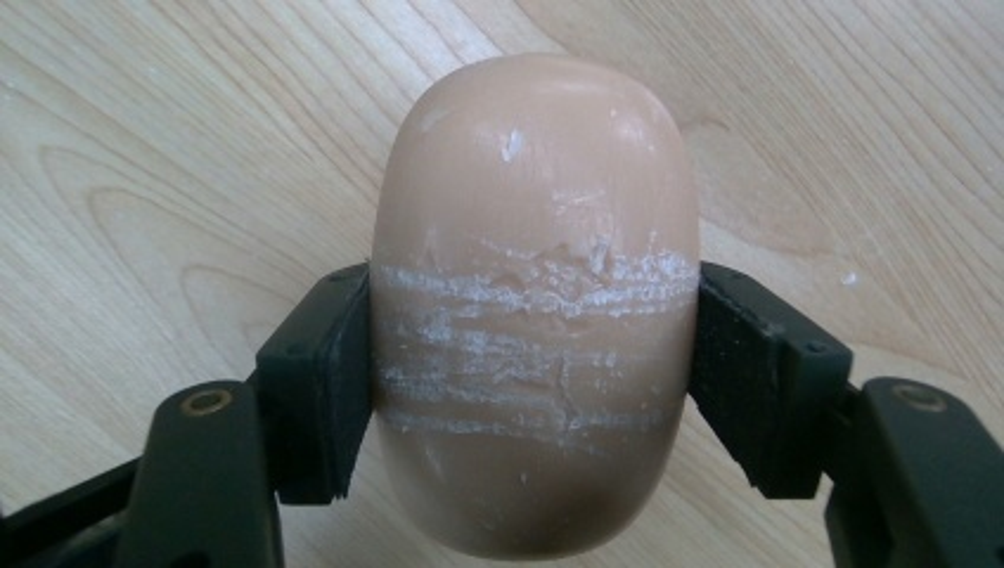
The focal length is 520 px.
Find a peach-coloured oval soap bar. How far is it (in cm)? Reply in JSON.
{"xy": [533, 214], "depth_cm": 6.9}
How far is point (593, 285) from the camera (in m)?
0.07
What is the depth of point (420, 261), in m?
0.07
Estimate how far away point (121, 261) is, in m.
0.13
